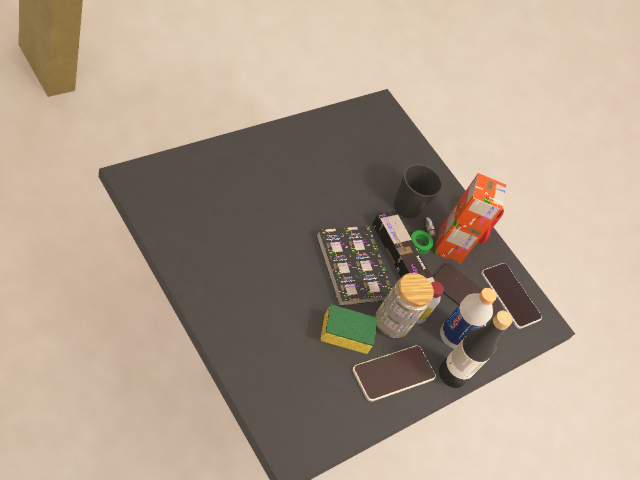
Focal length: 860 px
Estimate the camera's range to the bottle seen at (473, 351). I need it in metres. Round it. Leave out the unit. 1.6
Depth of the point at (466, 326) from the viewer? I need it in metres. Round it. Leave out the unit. 1.7
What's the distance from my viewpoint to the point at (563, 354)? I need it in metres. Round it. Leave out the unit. 2.7
